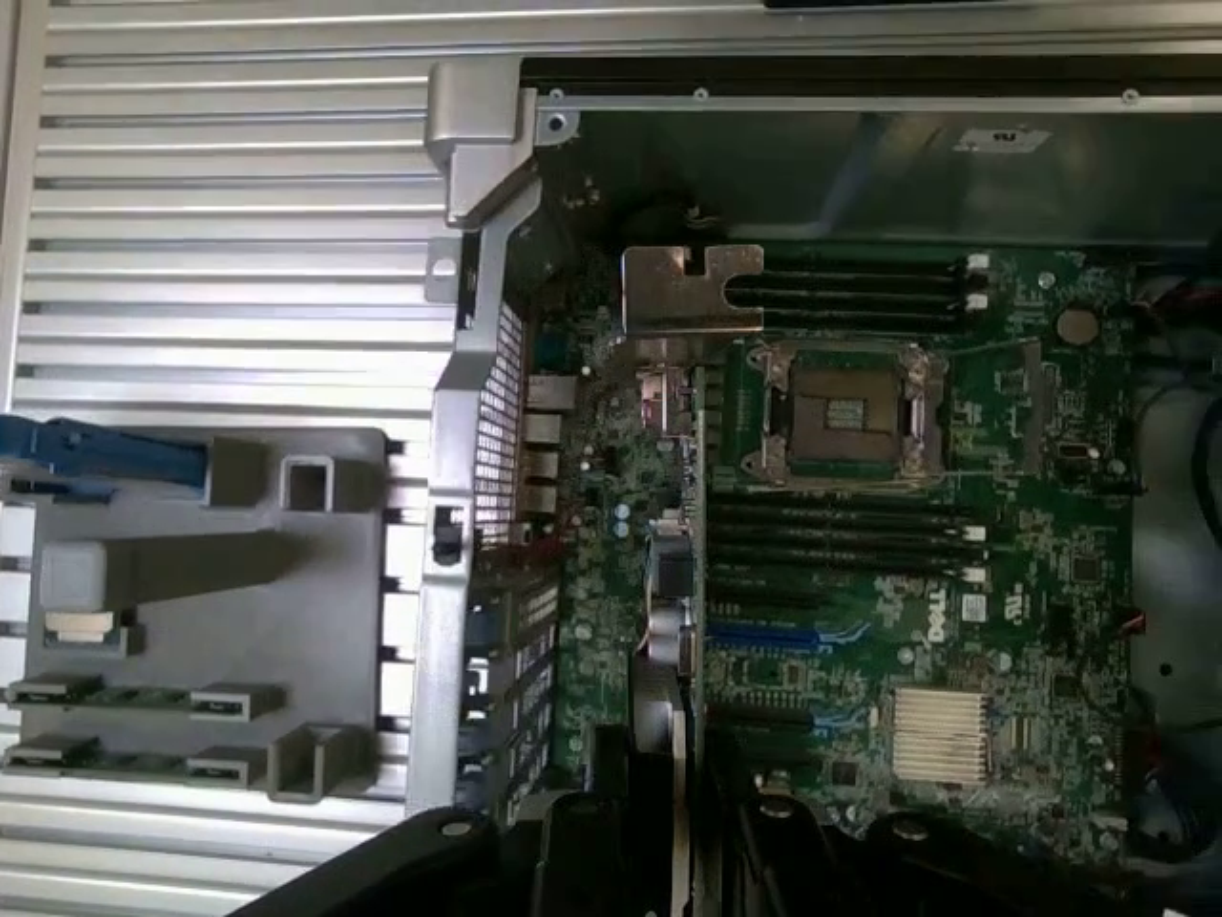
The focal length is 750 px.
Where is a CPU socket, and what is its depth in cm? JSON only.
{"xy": [850, 415], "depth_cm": 38.2}
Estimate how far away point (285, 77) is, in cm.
45.2
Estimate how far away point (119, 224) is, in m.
0.460
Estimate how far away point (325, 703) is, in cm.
41.7
